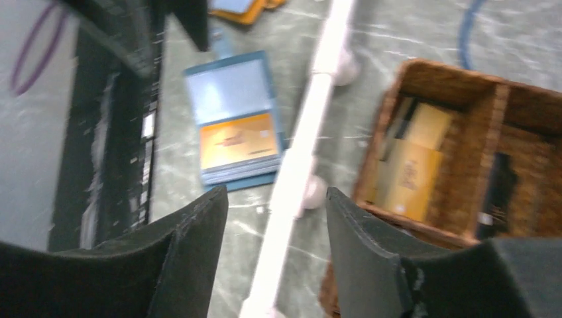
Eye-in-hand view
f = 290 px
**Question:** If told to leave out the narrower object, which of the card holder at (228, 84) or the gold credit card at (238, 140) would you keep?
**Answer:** the card holder

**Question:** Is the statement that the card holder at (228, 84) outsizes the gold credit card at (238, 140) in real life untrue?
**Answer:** no

